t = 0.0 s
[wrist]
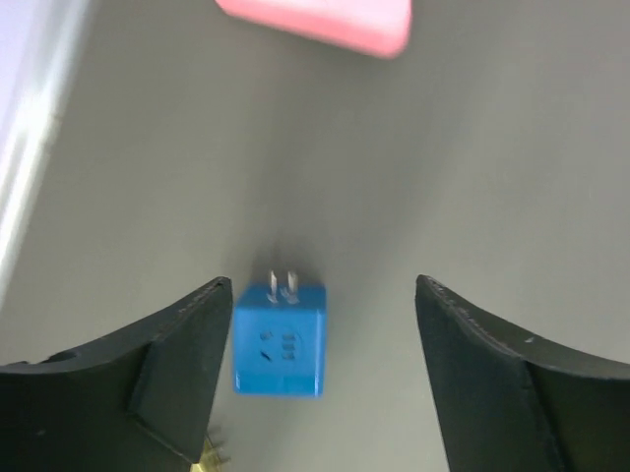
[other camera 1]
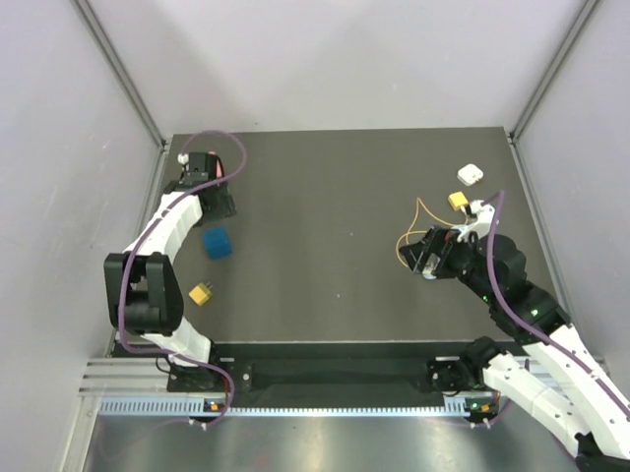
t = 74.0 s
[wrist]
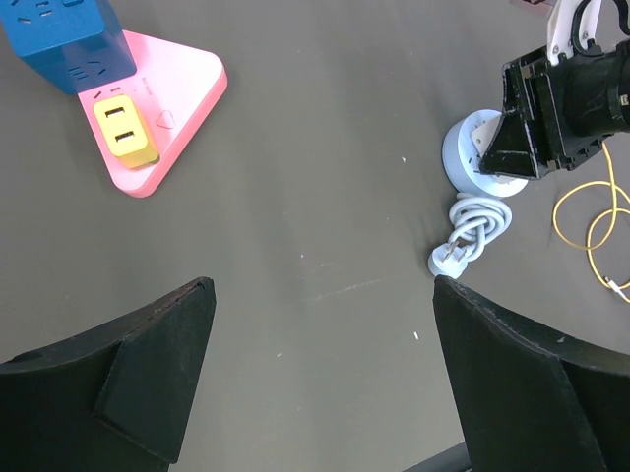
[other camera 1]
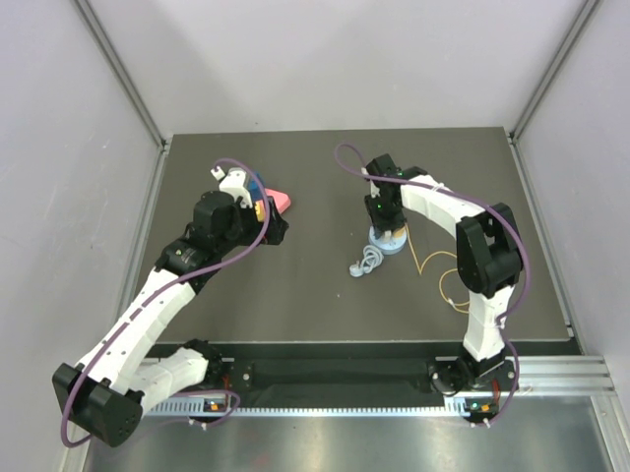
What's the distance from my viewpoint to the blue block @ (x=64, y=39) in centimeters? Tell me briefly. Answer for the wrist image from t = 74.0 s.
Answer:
About 24.8 centimetres from the camera.
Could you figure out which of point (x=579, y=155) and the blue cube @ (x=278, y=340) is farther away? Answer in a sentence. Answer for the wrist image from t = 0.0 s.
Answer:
Point (x=579, y=155) is the more distant one.
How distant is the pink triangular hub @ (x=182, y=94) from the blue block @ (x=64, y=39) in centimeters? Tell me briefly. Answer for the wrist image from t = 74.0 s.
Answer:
Close to 8.6 centimetres.
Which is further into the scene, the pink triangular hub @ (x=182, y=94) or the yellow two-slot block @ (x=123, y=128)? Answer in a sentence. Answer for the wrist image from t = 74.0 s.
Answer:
The pink triangular hub is farther.
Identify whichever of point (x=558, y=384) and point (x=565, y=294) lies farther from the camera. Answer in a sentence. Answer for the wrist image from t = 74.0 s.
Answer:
The more distant is point (x=565, y=294).
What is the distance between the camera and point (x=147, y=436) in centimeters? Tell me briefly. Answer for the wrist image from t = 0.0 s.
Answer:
Roughly 8.1 centimetres.
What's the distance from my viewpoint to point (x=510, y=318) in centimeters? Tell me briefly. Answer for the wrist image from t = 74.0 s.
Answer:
9.9 centimetres.
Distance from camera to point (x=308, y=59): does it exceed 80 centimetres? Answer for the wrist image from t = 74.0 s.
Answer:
nope
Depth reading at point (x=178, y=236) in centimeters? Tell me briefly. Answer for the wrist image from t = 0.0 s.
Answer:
29.1 centimetres, roughly.
